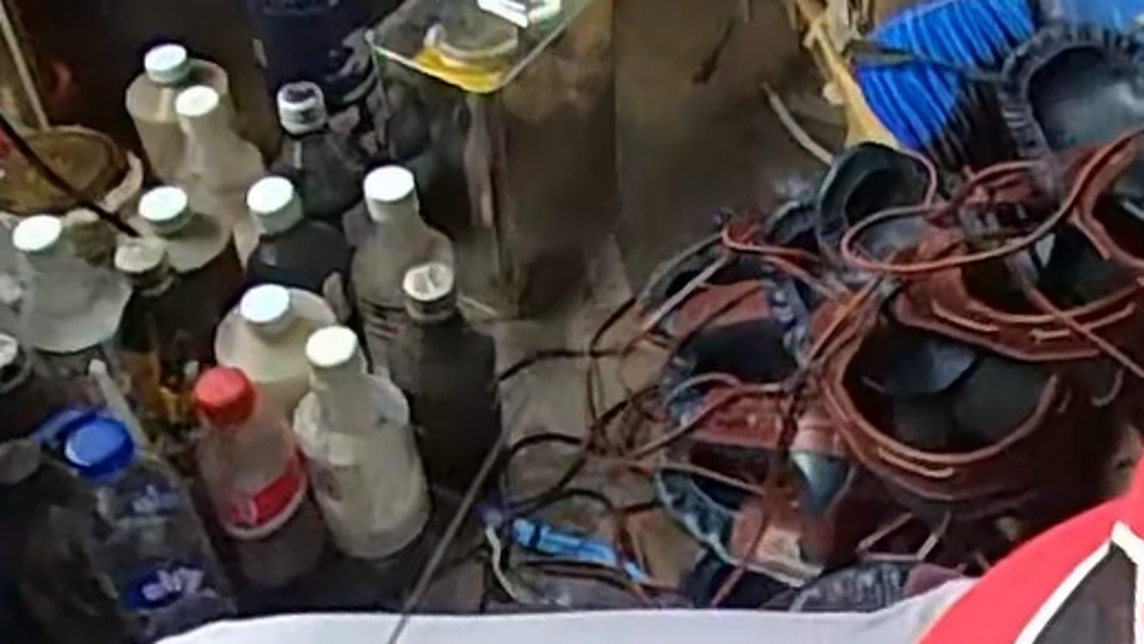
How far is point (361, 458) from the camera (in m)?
0.794
